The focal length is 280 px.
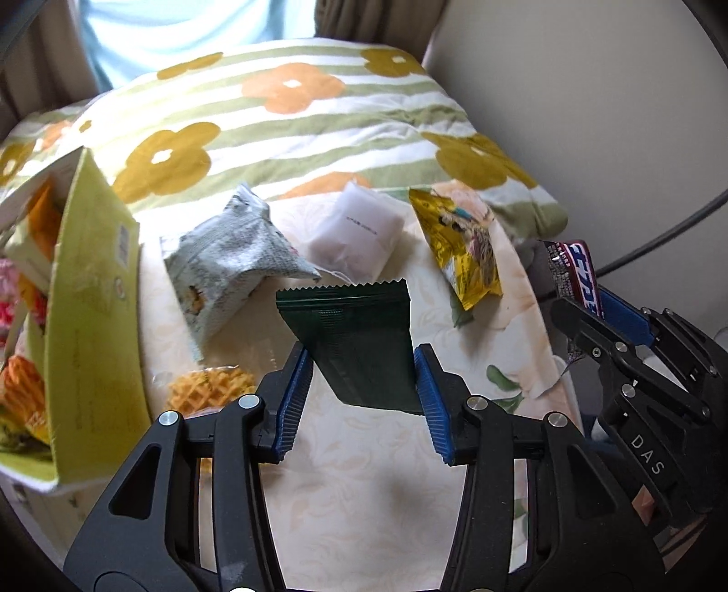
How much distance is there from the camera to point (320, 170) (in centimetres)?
50.9

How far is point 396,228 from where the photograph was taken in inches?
9.43

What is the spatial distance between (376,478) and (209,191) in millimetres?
507

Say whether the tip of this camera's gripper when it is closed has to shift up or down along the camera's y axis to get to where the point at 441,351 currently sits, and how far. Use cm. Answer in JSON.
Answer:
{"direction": "down", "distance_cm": 2.7}

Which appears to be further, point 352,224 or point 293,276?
point 352,224

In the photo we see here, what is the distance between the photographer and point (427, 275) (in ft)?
0.85

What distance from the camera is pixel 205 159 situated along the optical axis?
1.544ft

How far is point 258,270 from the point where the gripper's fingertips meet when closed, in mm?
91

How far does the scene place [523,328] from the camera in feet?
0.79

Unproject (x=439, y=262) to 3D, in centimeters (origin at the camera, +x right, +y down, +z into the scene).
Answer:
(7.0, -1.8, 25.5)

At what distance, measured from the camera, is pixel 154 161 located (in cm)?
44.2

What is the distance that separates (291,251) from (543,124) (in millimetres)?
770

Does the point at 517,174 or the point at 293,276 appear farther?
the point at 517,174

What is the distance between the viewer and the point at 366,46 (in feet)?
2.54

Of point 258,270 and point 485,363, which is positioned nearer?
point 258,270

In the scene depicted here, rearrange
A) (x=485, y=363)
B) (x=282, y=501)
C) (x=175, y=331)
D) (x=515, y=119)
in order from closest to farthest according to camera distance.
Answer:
(x=282, y=501) < (x=175, y=331) < (x=485, y=363) < (x=515, y=119)

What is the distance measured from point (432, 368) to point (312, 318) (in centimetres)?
4.8

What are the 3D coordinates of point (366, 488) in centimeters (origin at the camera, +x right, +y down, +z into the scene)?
(0.1, 15.8, 17.2)

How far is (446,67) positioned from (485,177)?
0.71m

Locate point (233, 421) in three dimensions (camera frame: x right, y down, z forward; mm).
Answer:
(-38, 40, 67)

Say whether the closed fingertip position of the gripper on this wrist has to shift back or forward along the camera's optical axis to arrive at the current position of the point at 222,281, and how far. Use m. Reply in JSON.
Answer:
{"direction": "forward", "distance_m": 0.035}

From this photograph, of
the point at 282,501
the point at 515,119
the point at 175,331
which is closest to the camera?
the point at 282,501

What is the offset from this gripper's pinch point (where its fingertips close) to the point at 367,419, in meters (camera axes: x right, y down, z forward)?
(0.002, 0.072, 0.067)

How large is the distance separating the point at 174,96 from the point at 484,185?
0.87 metres

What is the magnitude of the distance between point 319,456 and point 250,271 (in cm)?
14.4

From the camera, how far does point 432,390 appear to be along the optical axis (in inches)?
3.57

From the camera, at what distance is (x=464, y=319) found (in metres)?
0.25
